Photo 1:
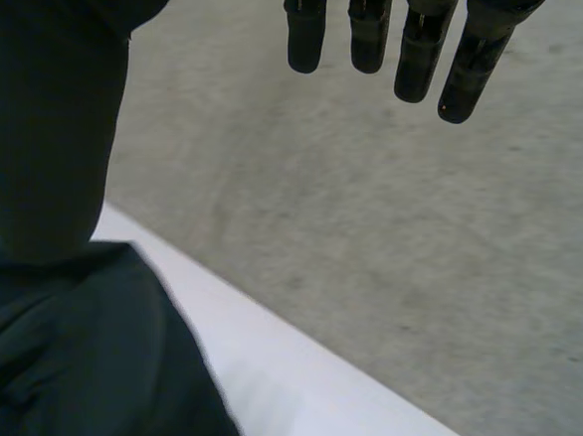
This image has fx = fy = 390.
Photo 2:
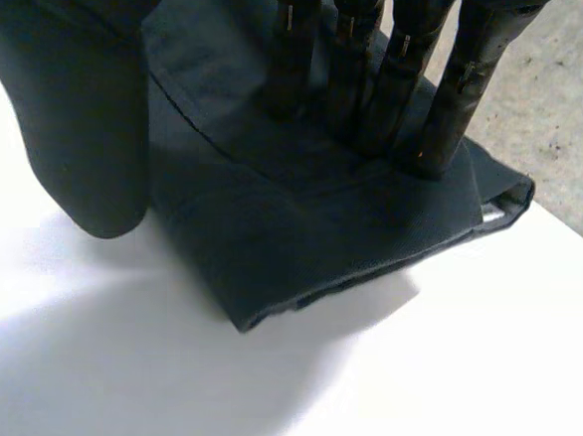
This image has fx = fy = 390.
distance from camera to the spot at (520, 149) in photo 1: 58 centimeters.
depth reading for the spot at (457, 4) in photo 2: 60 centimeters.
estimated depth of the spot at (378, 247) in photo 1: 65 centimeters.
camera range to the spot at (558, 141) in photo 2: 55 centimeters.
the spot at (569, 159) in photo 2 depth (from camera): 54 centimeters.
